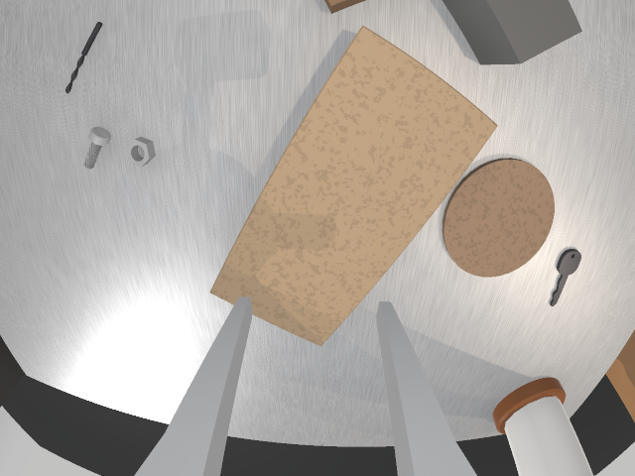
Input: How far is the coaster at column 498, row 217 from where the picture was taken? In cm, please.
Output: 18.9 centimetres
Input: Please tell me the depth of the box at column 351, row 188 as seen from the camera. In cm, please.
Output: 15.9 centimetres
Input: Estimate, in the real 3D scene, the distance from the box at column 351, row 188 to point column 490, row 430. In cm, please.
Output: 36.9 centimetres
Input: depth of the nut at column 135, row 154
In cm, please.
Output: 18.2 centimetres
